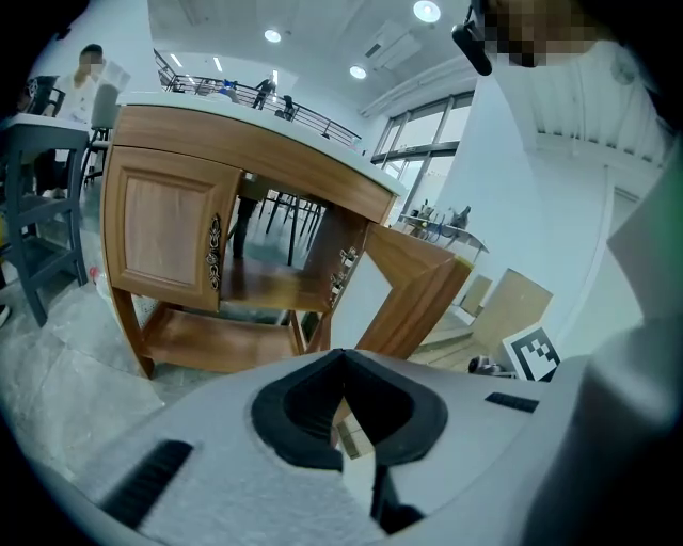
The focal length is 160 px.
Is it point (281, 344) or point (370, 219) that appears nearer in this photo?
point (370, 219)

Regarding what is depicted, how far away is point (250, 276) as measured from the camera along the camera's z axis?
1.356 ft

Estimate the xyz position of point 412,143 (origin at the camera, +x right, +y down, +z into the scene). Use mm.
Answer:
(1887, -3264, 3367)

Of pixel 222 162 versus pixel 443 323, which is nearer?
pixel 222 162

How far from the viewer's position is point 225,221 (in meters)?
0.225

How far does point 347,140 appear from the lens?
5132 mm

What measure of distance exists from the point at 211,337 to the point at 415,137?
5.264 metres

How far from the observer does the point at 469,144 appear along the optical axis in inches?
71.72

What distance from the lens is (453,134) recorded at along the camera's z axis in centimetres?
237.5

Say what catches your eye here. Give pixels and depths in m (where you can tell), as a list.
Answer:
- dark chair (44, 223)
- inner shelf (266, 285): 0.414 m

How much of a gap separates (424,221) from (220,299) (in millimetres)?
1996

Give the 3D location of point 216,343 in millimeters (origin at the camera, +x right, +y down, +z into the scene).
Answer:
(-435, 267, 449)

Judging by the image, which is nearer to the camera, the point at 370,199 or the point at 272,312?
the point at 370,199

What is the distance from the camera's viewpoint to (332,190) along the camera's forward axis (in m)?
0.270

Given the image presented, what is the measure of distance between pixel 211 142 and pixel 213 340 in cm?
59.3

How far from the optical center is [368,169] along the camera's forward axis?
26.9cm

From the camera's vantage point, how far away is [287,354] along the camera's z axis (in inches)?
21.52

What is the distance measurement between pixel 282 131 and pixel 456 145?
148.91 inches
